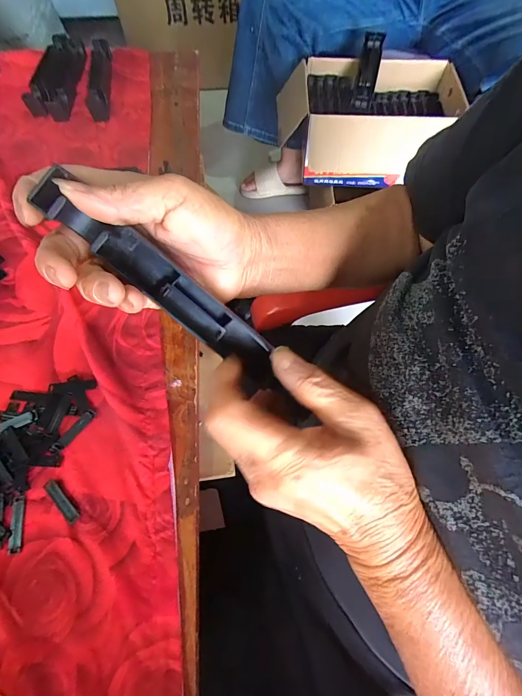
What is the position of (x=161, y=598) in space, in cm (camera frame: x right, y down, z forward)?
(-8.0, 20.1, 27.3)

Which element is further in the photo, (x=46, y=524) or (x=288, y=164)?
(x=288, y=164)

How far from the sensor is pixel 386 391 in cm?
21.7

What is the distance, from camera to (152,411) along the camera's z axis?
1.104 feet

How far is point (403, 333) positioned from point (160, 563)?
0.871 ft

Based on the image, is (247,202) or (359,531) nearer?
(359,531)

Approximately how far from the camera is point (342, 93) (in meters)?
0.83

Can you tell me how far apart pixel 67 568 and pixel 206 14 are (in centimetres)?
155.2

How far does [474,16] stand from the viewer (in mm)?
794

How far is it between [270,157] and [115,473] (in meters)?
1.19

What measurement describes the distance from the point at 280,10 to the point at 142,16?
664mm

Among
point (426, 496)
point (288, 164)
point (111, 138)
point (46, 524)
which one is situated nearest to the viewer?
point (426, 496)

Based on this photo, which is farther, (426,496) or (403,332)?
(403,332)

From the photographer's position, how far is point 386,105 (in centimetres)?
84.3

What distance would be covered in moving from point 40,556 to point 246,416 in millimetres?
261

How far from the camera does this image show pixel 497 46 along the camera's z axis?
2.436 ft

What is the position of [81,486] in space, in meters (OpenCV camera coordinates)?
(-0.164, 0.126, 0.310)

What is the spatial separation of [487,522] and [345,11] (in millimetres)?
1122

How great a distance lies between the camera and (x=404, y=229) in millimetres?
298

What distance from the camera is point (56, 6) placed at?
1.34 meters

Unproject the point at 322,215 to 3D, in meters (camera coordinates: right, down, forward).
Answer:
(0.049, -0.106, 0.273)

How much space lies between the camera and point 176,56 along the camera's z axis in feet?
1.99

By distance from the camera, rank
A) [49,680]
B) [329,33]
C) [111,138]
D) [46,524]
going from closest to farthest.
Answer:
[49,680] < [46,524] < [111,138] < [329,33]
